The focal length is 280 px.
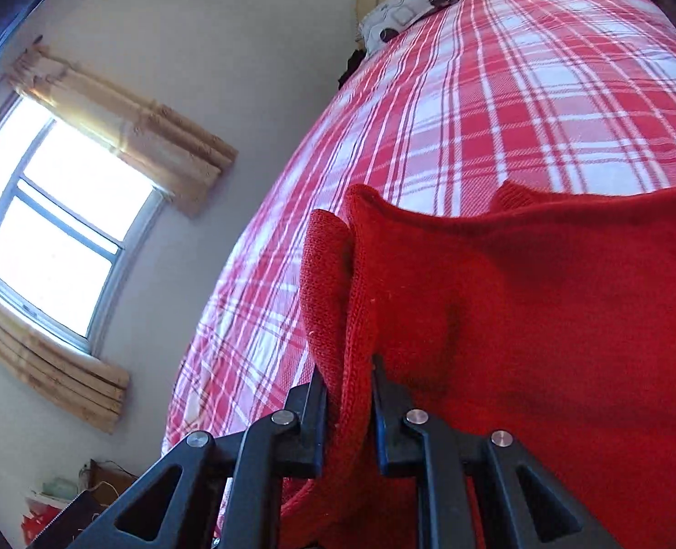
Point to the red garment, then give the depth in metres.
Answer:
(526, 295), 0.119 metres

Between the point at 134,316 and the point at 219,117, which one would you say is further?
the point at 219,117

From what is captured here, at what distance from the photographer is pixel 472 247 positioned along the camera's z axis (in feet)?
0.458

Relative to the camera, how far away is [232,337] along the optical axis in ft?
1.306

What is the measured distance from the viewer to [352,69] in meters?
1.341

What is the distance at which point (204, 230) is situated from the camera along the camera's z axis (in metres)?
1.332

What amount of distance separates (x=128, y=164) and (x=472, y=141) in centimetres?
148.4

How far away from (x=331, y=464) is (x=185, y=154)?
141.4 cm

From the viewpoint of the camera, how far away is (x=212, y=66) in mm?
1226

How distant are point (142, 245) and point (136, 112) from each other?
0.697 metres

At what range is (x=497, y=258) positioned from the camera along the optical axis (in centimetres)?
13.2

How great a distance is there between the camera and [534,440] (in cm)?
8.2

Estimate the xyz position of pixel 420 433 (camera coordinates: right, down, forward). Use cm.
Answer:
(2.1, 4.1, 6.3)

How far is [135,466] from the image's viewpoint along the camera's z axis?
0.984 meters

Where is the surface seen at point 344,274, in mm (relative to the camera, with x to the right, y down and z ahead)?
(3, 0, 106)

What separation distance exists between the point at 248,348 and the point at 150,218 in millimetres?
1247

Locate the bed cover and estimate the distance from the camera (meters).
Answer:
[503,103], 0.205 meters

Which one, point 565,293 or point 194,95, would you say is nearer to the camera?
point 565,293

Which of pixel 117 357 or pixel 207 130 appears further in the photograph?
pixel 207 130
